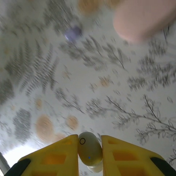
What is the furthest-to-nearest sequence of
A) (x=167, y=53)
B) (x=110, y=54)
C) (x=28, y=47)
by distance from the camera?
(x=28, y=47), (x=110, y=54), (x=167, y=53)

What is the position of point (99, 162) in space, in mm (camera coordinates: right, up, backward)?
(7, -43, -83)

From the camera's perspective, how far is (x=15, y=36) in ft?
0.93

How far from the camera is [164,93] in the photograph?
0.13m

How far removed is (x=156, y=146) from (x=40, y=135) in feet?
0.55

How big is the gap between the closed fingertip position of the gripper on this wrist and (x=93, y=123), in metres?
0.08

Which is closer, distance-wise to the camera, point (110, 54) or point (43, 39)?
point (110, 54)

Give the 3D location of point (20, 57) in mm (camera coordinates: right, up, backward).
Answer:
(-127, 58, -269)

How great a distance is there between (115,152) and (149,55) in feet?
0.35

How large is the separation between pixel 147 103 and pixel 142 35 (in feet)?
0.21

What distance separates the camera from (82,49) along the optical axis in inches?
7.39

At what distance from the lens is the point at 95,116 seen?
0.558 ft

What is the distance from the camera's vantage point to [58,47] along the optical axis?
0.698ft

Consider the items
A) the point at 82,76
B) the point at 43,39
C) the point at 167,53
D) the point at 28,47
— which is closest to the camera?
the point at 167,53

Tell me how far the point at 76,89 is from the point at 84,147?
112 mm

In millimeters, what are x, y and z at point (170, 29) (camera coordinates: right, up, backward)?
(77, 55, -131)

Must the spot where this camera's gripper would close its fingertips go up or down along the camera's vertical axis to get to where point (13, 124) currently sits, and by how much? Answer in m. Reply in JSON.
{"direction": "down", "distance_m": 0.033}

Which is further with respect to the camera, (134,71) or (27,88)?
(27,88)

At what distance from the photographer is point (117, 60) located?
0.16 m

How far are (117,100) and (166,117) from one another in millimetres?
50

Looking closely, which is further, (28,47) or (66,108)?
(28,47)

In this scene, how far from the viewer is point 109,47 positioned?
16.6cm

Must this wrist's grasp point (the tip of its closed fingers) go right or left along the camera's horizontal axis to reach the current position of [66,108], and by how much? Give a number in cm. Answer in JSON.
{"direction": "left", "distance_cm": 3.0}

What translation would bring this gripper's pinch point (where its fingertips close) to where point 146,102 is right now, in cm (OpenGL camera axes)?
(5.5, 2.1, -4.6)

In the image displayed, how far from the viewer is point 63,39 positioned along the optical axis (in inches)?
8.18

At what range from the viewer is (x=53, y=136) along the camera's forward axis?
0.681 feet

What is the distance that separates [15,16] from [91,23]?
197mm
